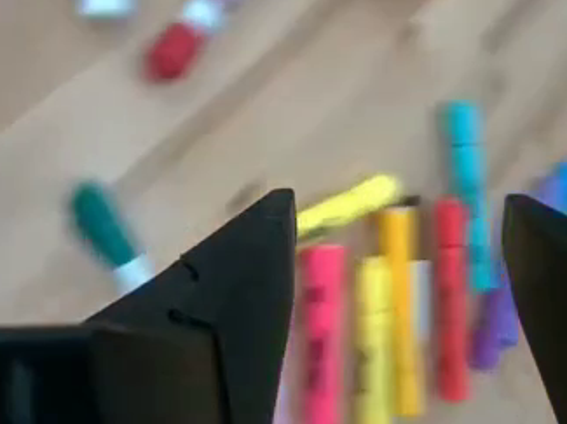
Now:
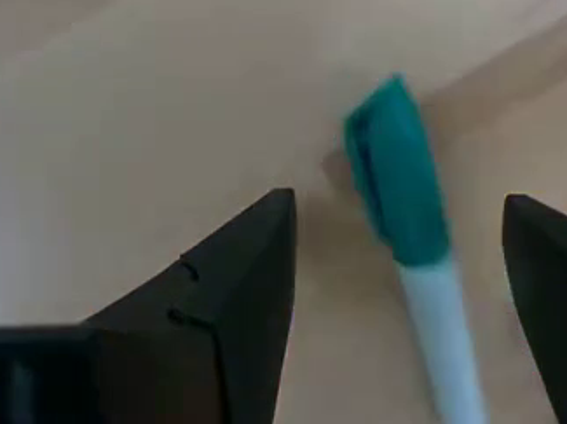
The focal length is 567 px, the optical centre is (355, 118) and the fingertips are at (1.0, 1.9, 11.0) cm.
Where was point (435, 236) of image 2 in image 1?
[129, 249]
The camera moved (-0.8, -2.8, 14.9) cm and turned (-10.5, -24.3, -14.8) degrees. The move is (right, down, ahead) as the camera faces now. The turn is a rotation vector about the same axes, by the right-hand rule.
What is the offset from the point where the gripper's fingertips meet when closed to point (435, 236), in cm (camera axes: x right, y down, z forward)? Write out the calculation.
Match in image 1: (129, 249)
Lens distortion: small
With the camera's turn undone = (129, 249) rotated by (10.5, 24.3, 14.8) degrees = (370, 110)
Parallax in y = 110 - 236 = -126 px
Pixels from centre = 110 - 118 = -8 px
Depth = (focal length × move down - pixels from centre × move ahead) / parallax = (567 × (-2.8) - (-8) × 14.9) / (-126) = (-1587.6 - (-119.2)) / (-126) = -1468.4 / (-126) = 11.7 cm
Right of the camera = (x - centre x) × depth / focal length = (435 - 355) × 11.7 / 567 = 1.7 cm
Down from the camera = (y - centre y) × depth / focal length = (236 - 118) × 11.7 / 567 = 2.4 cm
From the fingertips = (right, down, depth) - fingertips = (1.7, 2.4, 11.7) - (1.0, 1.9, 11.0) = (0.7, 0.5, 0.7) cm
If I closed now, would that point be between the fingertips? maybe
